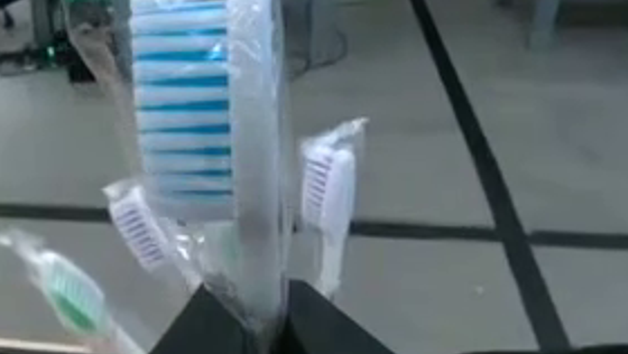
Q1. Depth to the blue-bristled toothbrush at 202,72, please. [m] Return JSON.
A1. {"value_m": 0.08}

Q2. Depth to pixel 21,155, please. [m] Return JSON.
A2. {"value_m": 2.26}

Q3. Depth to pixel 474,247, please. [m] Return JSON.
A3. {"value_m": 2.00}

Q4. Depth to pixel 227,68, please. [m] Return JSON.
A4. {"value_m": 0.08}

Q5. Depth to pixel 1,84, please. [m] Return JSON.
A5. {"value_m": 2.69}

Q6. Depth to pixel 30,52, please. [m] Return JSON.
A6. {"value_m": 2.87}

